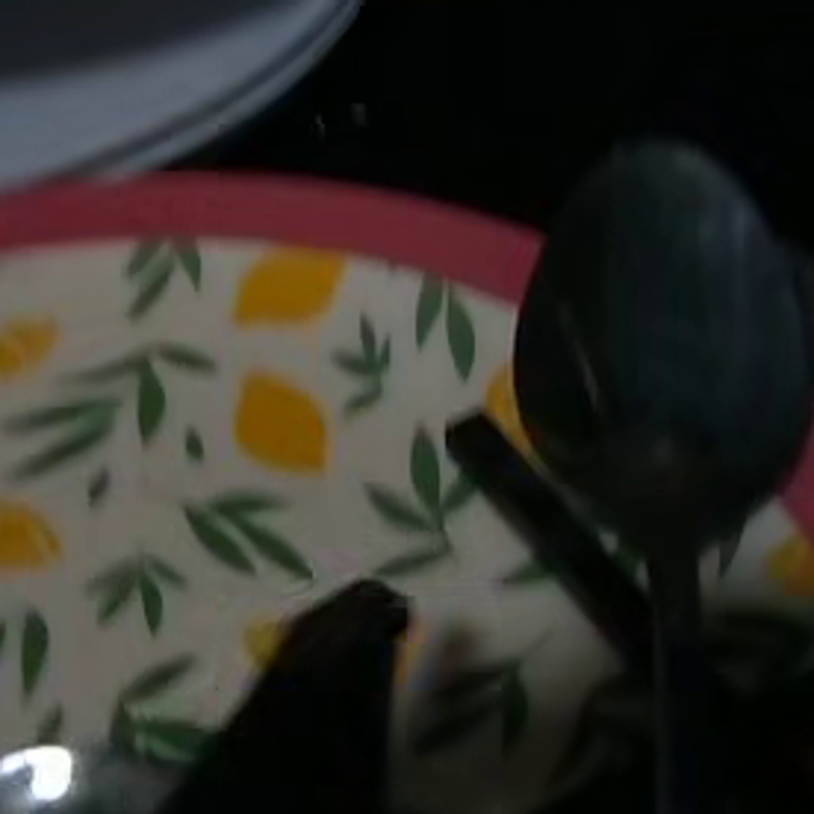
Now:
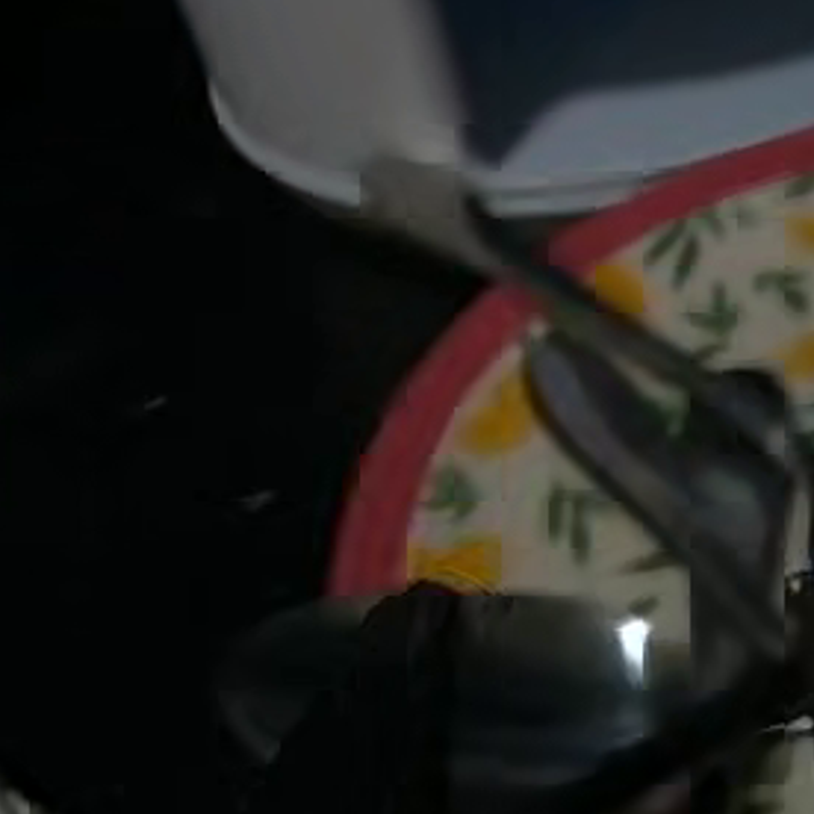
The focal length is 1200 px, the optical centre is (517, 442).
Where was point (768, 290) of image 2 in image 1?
out of view
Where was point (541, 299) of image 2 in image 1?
out of view
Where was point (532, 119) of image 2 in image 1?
out of view
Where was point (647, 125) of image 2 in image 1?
out of view
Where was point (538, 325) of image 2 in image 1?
out of view
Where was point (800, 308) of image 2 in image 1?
out of view
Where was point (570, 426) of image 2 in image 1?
out of view
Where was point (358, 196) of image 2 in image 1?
out of view
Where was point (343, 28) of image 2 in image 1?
out of view
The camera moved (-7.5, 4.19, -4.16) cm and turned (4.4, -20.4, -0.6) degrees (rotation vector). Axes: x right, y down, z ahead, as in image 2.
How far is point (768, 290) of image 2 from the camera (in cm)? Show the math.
In image 1: out of view, so can't triangulate
Depth by eye: about 23.3 cm
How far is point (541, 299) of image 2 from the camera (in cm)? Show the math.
In image 1: out of view, so can't triangulate
Depth by eye: about 23.2 cm
